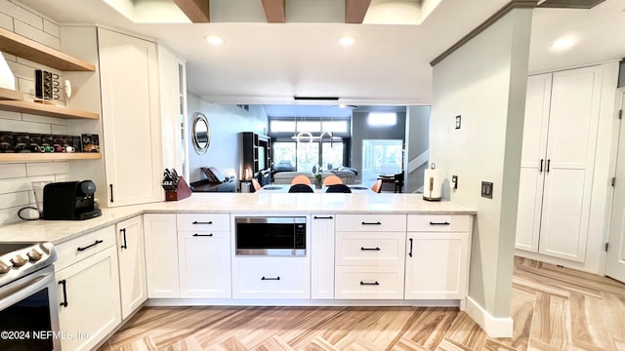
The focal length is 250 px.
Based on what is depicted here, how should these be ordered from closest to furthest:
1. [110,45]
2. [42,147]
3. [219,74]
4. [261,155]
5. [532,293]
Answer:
[42,147] → [110,45] → [532,293] → [219,74] → [261,155]

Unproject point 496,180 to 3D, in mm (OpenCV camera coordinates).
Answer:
(1334, 39, 1843)

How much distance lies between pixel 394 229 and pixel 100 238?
7.03 feet

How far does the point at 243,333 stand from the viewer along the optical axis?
1.92m

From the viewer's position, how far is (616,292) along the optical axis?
98.3 inches

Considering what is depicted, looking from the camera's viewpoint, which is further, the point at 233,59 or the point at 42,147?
the point at 233,59

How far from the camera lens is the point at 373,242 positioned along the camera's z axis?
2145 millimetres

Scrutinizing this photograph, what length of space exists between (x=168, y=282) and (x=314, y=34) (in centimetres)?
243

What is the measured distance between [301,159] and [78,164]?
886 cm

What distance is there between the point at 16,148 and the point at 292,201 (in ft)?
6.30

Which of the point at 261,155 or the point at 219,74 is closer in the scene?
the point at 219,74

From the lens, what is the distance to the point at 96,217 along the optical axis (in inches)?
72.1

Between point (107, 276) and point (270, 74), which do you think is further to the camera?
point (270, 74)

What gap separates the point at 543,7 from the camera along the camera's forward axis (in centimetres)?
171

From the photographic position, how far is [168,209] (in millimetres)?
2102

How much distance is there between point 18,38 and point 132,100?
2.39 ft

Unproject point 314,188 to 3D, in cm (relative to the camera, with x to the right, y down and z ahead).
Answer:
(4, 22, 427)

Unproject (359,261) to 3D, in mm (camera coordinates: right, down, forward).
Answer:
(402, 734, 2158)

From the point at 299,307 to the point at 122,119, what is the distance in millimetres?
2219

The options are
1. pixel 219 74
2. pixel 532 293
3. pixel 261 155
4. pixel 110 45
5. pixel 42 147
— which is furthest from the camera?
pixel 261 155

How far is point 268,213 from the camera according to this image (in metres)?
2.09

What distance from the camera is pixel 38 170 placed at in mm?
1872

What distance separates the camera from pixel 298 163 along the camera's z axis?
35.5ft
